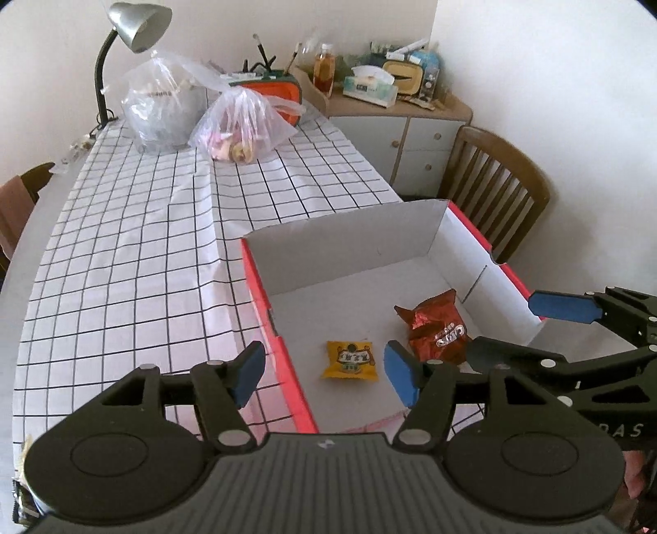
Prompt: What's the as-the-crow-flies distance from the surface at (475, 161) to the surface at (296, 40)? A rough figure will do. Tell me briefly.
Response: roughly 766 millimeters

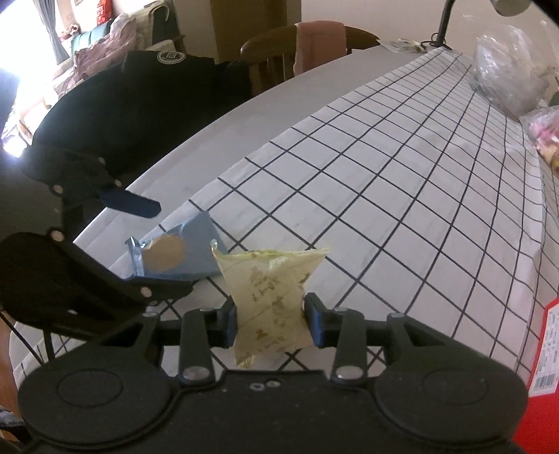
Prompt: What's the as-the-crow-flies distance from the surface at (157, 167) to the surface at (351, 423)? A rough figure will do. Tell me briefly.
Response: roughly 306 millimeters

